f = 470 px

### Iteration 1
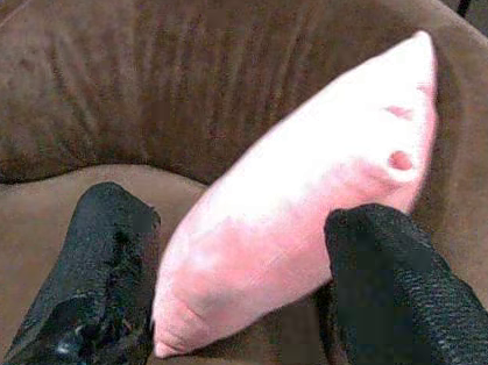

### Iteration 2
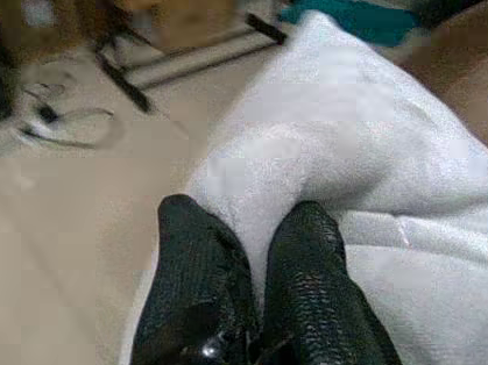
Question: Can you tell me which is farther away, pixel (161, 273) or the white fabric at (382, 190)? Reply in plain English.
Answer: The white fabric at (382, 190) is the more distant one.

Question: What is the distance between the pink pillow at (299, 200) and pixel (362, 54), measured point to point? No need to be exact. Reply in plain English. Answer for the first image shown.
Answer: Roughly 32 cm in a straight line.

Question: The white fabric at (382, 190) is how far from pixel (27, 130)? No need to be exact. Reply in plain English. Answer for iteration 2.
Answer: Looks like 140 cm.

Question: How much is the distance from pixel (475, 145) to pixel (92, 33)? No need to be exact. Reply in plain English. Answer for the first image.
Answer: About 59 cm.

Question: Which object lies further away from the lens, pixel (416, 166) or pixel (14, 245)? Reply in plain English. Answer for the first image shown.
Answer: Pixel (14, 245), by depth.

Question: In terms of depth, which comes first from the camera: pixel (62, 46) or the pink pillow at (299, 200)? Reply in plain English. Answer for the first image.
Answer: Closer: the pink pillow at (299, 200)

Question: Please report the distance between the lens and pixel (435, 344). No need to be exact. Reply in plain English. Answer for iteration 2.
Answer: 7 cm, roughly.

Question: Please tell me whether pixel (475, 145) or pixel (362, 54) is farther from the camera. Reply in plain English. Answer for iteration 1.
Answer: That would be pixel (362, 54).

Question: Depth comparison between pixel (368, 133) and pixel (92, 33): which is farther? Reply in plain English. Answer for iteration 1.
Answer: Pixel (92, 33) is more distant.

